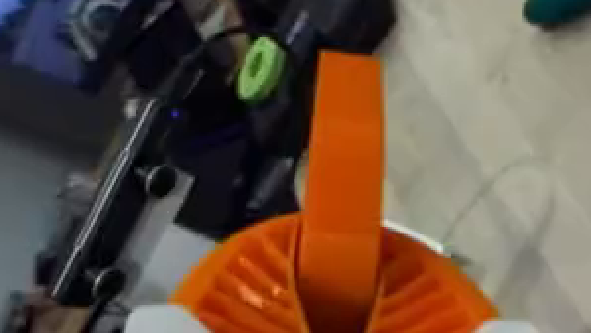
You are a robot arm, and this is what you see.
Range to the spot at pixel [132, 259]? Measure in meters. Roughly 0.402 meters.
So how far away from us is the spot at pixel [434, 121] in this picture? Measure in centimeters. I'd say 69.7 centimeters.
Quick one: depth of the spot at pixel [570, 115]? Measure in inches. About 21.6 inches from the camera.
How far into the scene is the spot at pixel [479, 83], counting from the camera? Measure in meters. Somewhere near 0.662 meters.
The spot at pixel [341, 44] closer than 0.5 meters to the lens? No
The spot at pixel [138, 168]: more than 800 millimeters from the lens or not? No
